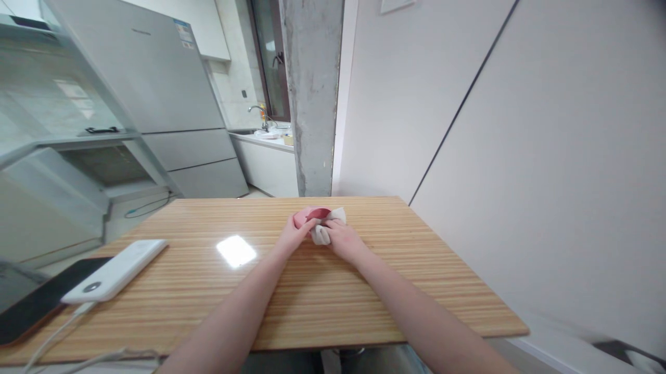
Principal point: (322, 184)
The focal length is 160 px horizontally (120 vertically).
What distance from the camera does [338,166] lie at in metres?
0.785

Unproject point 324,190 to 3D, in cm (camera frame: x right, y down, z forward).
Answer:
(1.1, 4.4, 87.1)

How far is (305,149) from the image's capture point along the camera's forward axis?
813 mm

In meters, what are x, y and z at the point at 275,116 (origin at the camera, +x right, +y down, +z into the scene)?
(-0.580, -1.105, 1.975)

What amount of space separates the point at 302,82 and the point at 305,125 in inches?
7.75

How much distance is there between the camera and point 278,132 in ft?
4.238

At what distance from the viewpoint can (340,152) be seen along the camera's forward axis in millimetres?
736

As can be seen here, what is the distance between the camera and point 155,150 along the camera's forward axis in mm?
1123

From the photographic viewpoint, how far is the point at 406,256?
38.2 centimetres

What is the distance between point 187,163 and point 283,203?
3.821ft

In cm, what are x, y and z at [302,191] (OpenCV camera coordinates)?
(-12.6, 5.5, 103.3)

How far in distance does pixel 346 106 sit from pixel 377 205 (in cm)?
50.0

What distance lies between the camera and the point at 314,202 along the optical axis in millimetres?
605

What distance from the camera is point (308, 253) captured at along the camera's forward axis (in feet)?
1.268

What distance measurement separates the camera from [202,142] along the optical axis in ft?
4.085

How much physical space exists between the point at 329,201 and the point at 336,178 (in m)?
0.265

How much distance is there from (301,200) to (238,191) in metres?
1.308

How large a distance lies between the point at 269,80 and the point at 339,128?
1.692 meters
